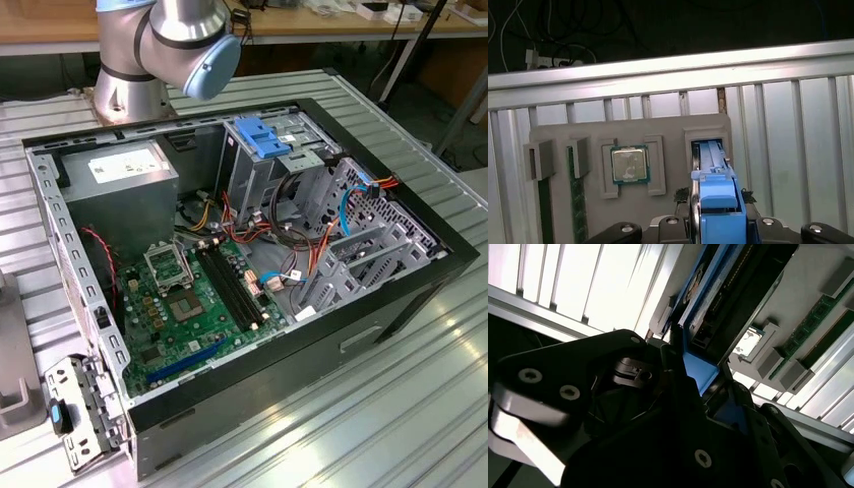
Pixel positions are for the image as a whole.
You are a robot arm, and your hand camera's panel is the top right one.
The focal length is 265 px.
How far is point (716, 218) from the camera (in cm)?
12.1
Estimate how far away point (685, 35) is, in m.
1.086
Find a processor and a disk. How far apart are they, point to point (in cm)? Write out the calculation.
Processor: at (629, 164), depth ≈ 25.7 cm
Disk: at (711, 152), depth ≈ 20.4 cm
Difference in the image plane ≈ 8.0 cm
Depth difference = 25.7 − 20.4 = 5.3 cm
Total distance = √(difference in the image plane² + depth difference²) = √(8.0² + 5.3²) = 9.6 cm
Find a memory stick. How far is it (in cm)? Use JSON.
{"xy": [578, 195], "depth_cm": 25.5}
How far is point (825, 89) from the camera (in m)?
0.281
